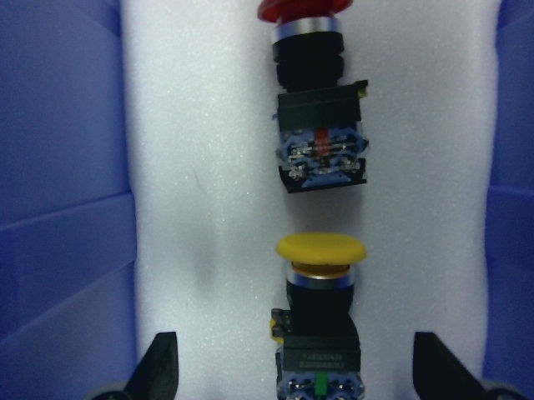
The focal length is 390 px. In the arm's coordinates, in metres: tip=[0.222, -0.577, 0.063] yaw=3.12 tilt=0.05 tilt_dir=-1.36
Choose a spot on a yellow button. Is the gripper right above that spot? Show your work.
Yellow button: pixel (321, 312)
Where the gripper would land: (299, 338)
Gap right in the picture ≈ 0.010 m
Gap up in the picture ≈ 0.010 m
Picture right, in the arm's axes = (cos(yaw), sin(yaw)) = (cos(3.12), sin(3.12)) = (-1.000, 0.022)
Picture up, in the arm's axes = (-sin(yaw), cos(yaw)) = (-0.022, -1.000)
Move = gap right * picture right + gap up * picture up = 0.010 * (-1.000, 0.022) + 0.010 * (-0.022, -1.000) = (-0.010, -0.010) m
Goal = tip + move = (0.222, -0.577) + (-0.010, -0.010) = (0.212, -0.587) m
Length of the move = sqrt((-0.010)^2 + (-0.010)^2) = 0.014 m
Lined up (within 0.02 m)? 0.014 < 0.02, so yes
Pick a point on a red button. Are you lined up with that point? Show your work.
Red button: pixel (318, 117)
Where the gripper would land: (299, 338)
Gap right in the picture ≈ 0.009 m
Gap up in the picture ≈ 0.090 m
Picture right, in the arm's axes = (cos(yaw), sin(yaw)) = (cos(3.12), sin(3.12)) = (-1.000, 0.022)
Picture up, in the arm's axes = (-sin(yaw), cos(yaw)) = (-0.022, -1.000)
Move = gap right * picture right + gap up * picture up = 0.009 * (-1.000, 0.022) + 0.090 * (-0.022, -1.000) = (-0.011, -0.090) m
Goal = tip + move = (0.222, -0.577) + (-0.011, -0.090) = (0.211, -0.667) m
Length of the move = sqrt((-0.011)^2 + (-0.090)^2) = 0.091 m
Lined up (within 0.02 m)? 0.091 >= 0.02, so no
